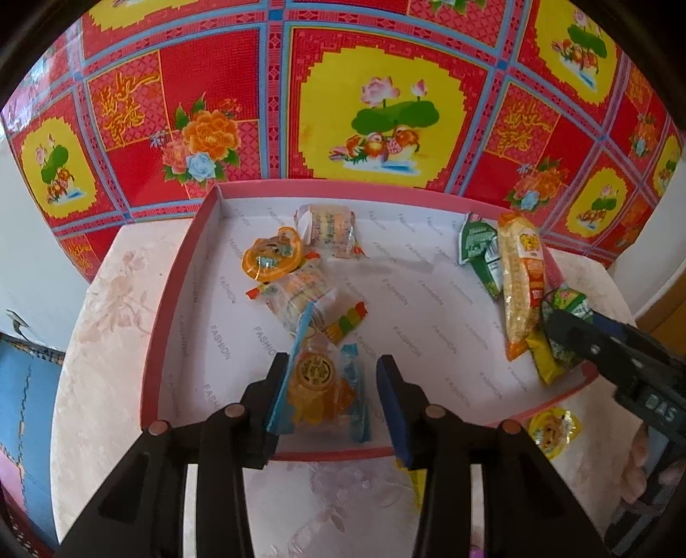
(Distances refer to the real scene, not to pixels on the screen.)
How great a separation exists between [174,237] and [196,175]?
5.2 cm

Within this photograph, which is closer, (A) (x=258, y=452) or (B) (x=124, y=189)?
(A) (x=258, y=452)

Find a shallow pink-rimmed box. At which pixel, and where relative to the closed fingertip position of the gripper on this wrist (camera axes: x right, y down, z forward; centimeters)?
(170, 309), offset (-8.6, -2.6, -1.0)

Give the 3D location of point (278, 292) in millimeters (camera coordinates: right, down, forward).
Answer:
(-29, 0, 140)

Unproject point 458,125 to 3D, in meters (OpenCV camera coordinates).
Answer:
(0.090, -0.120, 0.144)

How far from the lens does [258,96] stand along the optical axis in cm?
12.5

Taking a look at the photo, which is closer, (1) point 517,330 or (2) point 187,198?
(1) point 517,330

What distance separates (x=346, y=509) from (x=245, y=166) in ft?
0.718

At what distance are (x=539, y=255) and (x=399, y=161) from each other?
0.408 ft

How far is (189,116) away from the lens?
0.125 meters

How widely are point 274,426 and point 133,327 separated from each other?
0.123 m

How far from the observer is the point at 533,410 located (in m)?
0.098

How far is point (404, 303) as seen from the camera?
0.534 ft

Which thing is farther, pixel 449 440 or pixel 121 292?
pixel 121 292

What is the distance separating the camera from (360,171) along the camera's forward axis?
17.9 centimetres

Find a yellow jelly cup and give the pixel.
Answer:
(554,429)

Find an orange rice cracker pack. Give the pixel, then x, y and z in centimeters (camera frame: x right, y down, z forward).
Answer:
(522, 274), at (12.7, -1.2, 14.2)

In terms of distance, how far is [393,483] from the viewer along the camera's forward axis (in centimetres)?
10.2

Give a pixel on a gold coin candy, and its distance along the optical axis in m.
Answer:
(319, 386), 0.108 m

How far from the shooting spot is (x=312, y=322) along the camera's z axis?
129mm

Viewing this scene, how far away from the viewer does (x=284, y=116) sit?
14.0 centimetres

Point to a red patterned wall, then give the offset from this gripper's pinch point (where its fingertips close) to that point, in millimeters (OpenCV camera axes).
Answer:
[386,106], offset (35, -155, 6)
